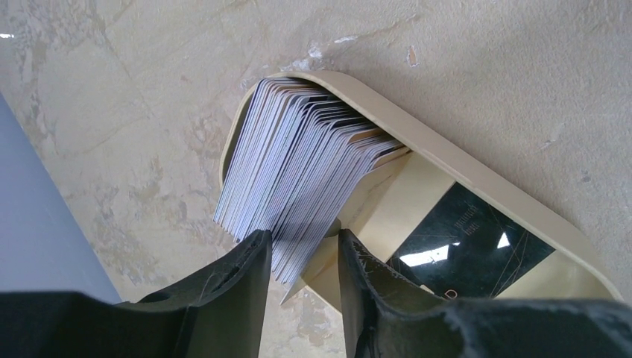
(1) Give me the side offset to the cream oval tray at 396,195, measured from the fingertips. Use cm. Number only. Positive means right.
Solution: +4.9
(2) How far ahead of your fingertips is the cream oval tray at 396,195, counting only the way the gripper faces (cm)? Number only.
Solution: 3.1
